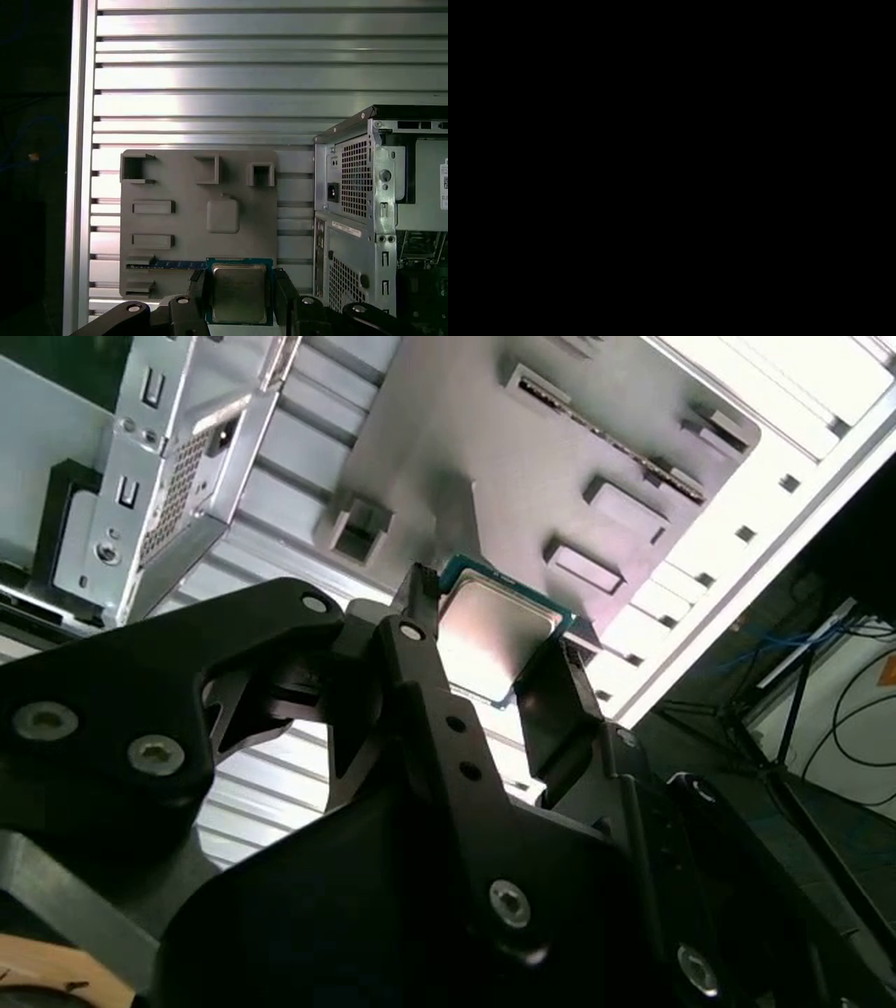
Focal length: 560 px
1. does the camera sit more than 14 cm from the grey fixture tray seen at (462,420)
Yes.
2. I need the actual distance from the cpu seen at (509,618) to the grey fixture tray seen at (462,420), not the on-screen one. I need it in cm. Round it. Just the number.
23
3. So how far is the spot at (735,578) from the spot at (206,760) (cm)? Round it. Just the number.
42
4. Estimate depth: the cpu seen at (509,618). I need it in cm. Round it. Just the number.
15
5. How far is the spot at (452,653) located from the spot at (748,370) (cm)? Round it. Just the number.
30
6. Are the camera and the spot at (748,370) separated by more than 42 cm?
No.
